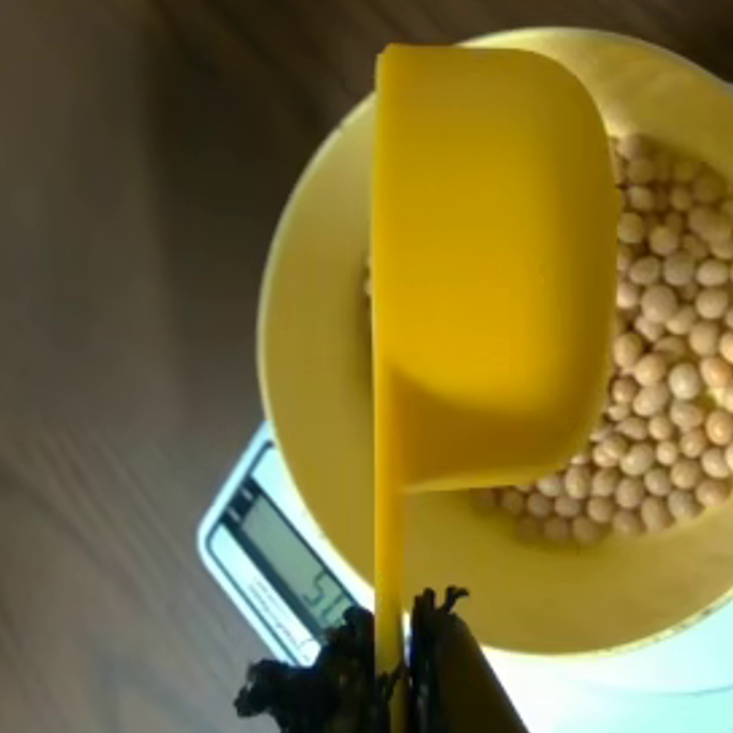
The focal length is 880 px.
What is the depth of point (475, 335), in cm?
9.8
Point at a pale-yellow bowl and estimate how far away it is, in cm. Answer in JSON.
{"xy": [564, 599], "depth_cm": 18.3}
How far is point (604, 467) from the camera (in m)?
0.196
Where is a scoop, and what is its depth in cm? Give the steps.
Pixel: (494, 189)
Endpoints: (373, 359), (607, 359)
Apparent size = 607 - 373 = 234 px
True size ≈ 2.8 cm
Distance from the camera = focal length * true size / apparent size = 880 * 2.8 / 234 = 10.5 cm
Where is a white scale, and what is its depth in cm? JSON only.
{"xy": [637, 712], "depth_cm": 21.9}
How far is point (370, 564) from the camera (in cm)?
19.0
